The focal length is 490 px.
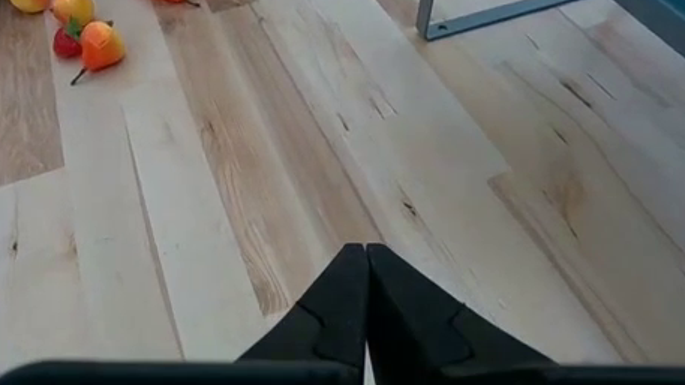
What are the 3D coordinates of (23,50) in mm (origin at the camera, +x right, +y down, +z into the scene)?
(-255, -114, 370)

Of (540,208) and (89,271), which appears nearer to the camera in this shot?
(89,271)

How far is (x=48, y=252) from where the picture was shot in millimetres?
273

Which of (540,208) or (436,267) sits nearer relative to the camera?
(436,267)

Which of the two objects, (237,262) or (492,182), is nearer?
(237,262)

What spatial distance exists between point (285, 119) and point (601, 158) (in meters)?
0.208

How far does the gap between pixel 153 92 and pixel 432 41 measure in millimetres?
215

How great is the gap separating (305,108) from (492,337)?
11.31 inches

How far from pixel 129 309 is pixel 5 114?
0.189m

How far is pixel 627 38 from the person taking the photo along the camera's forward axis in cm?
38.2

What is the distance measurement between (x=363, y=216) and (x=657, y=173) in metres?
0.187

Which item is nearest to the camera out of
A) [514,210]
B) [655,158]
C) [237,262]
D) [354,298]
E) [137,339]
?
[354,298]

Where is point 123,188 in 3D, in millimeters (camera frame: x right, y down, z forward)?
(-138, -3, 298)

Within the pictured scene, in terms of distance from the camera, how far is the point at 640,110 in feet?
1.114

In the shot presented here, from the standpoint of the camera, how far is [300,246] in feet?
0.910

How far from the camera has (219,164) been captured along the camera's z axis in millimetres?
310

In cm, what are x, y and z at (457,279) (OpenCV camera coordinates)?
(6.2, 4.7, 26.8)

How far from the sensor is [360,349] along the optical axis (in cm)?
6.2

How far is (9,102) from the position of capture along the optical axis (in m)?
0.338

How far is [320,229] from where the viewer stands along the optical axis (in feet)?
0.931

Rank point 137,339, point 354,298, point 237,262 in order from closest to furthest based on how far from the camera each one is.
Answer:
point 354,298 < point 137,339 < point 237,262

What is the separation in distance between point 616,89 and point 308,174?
230 millimetres

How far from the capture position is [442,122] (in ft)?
1.086
